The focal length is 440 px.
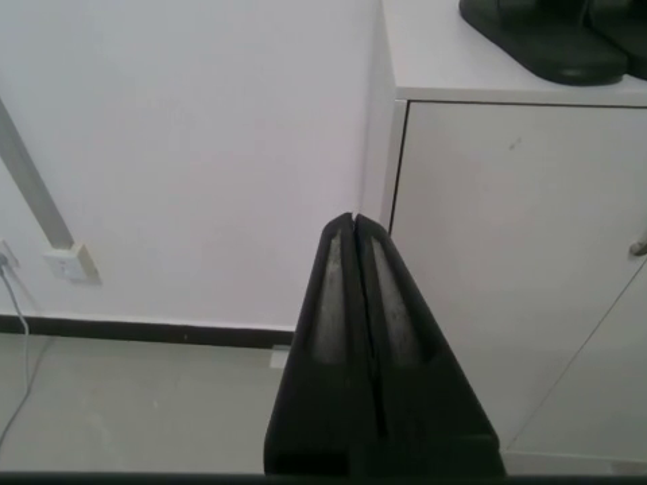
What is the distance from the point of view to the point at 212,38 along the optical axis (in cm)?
61.8

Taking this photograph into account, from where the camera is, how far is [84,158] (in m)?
0.749

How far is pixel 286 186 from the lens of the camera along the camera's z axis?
0.771m

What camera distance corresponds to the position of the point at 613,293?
0.494 m

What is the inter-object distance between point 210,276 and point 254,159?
0.315 m

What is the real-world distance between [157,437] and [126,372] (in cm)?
18.2

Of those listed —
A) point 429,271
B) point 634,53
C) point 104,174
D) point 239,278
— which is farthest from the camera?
point 239,278

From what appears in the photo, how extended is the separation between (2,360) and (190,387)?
0.479 meters

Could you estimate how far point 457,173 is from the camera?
38.5cm

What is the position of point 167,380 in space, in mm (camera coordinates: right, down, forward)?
(-368, 324, 1012)

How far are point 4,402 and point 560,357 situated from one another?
1140 millimetres

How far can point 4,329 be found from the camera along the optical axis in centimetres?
108.0

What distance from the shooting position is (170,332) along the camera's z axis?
104.9cm

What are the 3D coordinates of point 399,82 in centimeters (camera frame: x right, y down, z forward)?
(5.6, -12.1, 33.4)

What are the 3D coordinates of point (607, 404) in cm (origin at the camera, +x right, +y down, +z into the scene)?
(43.8, 25.2, 67.7)

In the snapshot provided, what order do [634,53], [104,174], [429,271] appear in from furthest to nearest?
[104,174]
[429,271]
[634,53]

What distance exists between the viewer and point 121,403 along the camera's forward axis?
3.205 feet

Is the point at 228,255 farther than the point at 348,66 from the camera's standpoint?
Yes

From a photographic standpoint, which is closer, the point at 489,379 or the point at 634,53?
the point at 634,53

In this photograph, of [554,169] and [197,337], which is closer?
[554,169]

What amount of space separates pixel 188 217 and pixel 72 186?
21.2 cm

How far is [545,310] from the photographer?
51.5 centimetres

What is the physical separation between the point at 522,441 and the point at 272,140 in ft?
2.260
